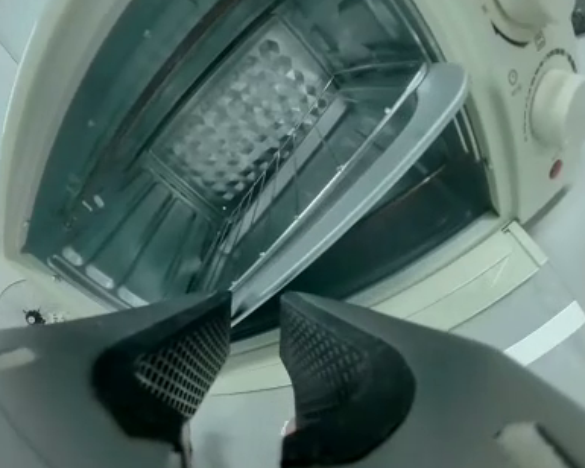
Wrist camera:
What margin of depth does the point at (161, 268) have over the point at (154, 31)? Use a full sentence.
The depth of the point at (161, 268) exceeds that of the point at (154, 31) by 189 millimetres.
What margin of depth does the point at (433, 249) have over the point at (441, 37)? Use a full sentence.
The depth of the point at (433, 249) exceeds that of the point at (441, 37) by 88 millimetres.
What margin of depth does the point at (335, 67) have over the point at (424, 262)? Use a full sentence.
The depth of the point at (335, 67) exceeds that of the point at (424, 262) by 76 millimetres.
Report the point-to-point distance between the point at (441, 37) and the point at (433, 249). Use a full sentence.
A straight line from the point at (441, 37) to the point at (433, 249) would be 126 millimetres long.
